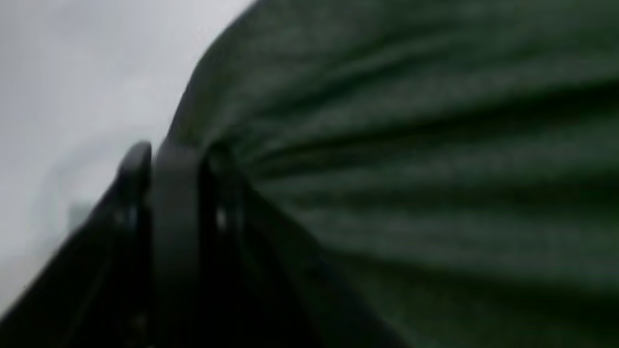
From this vantage point, how far off is the spot at pixel <102, 106>? Roughly is fine.
25 cm

From this vantage point, how far off is the spot at pixel <379, 204>? Roughly is fine.
22 cm

From this vantage point, how far off is the spot at pixel <404, 113>? Roughly is fine.
22 cm

